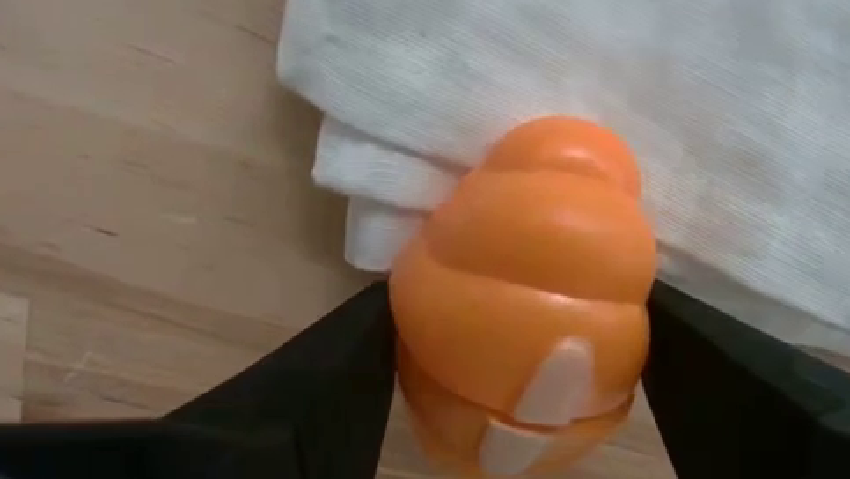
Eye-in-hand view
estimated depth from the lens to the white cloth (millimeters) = 97
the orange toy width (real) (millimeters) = 40
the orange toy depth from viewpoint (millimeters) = 81
